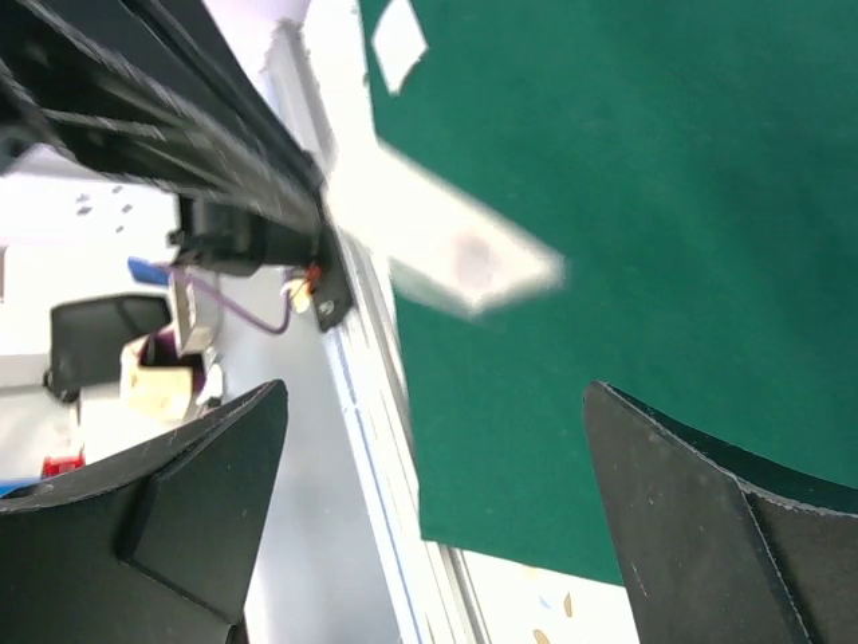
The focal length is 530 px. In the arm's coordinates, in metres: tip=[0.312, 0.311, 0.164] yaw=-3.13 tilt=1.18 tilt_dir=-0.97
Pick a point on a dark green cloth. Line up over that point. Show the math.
Dark green cloth: pixel (672, 140)
Spot straight below the gripper: (698, 370)
Error right in the image: about -0.011 m
Error up in the image: about 0.107 m
Image right, in the arm's axes = (cos(yaw), sin(yaw)) = (cos(-3.13), sin(-3.13)) = (-1.000, -0.012)
Image up, in the arm's axes = (-sin(yaw), cos(yaw)) = (0.012, -1.000)
Move = error right * image right + error up * image up = -0.011 * (-1.000, -0.012) + 0.107 * (0.012, -1.000) = (0.012, -0.107) m
Goal = tip + move = (0.312, 0.311) + (0.012, -0.107) = (0.324, 0.204) m
Length of the move = sqrt(0.012^2 + (-0.107)^2) = 0.108 m
Lined up already (within 0.02 m)? 0.108 >= 0.02, so no
